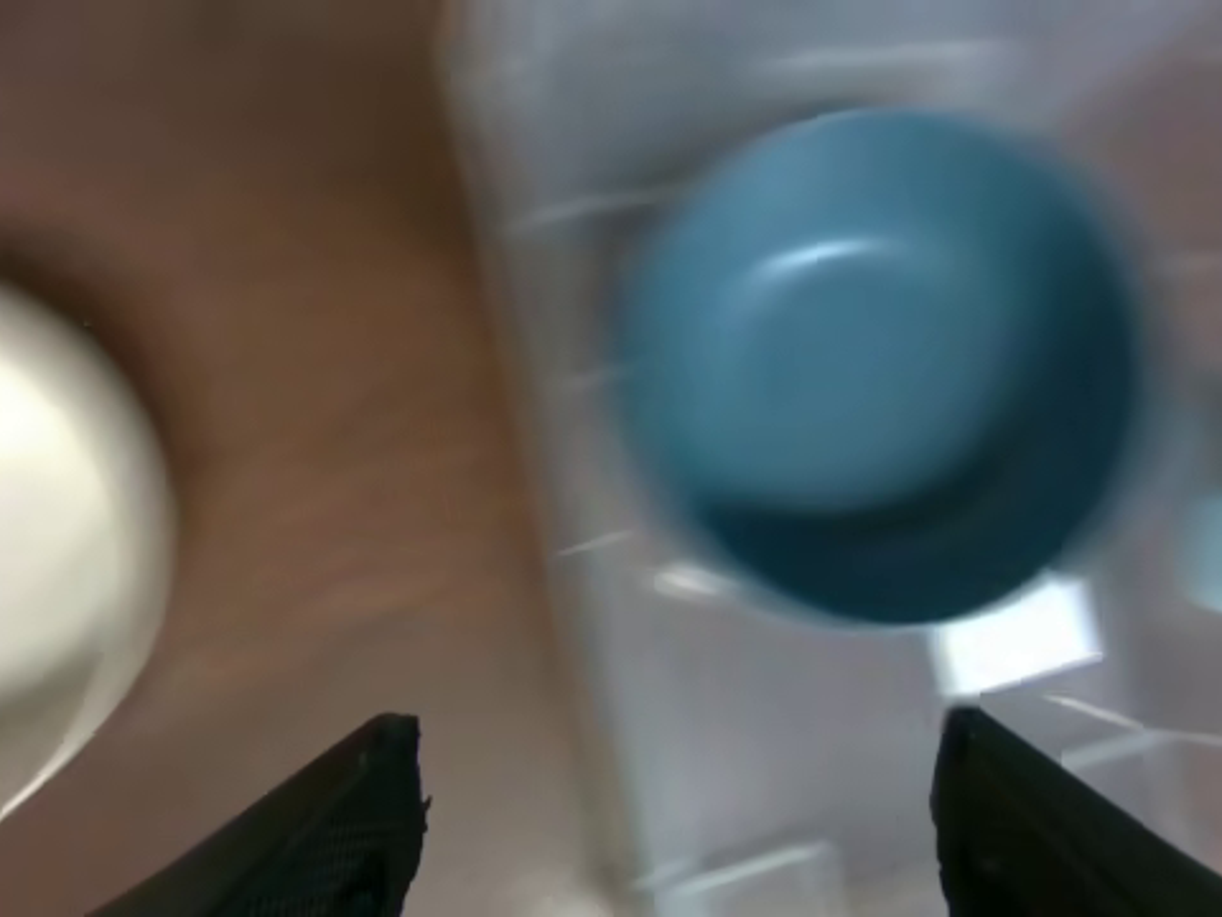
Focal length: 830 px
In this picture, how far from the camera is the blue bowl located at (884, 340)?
13.1 inches

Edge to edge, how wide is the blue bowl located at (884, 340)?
6.8 inches

